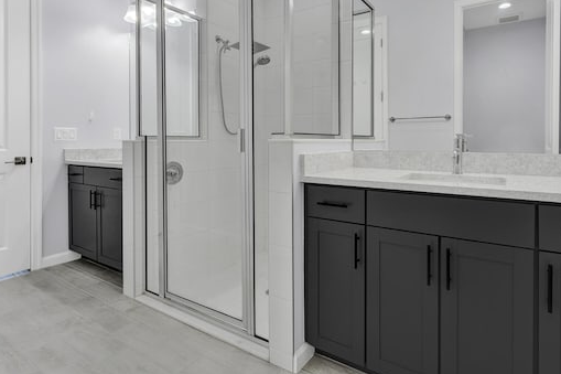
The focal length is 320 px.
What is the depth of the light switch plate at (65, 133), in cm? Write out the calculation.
Endpoints: (53, 134), (77, 134)
Actual size ≈ 21.2 cm
Size in the image = 77 - 53 = 24 px
Depth = focal length × actual size / size in the image = 320 × 21.2 / 24 = 282.7 cm
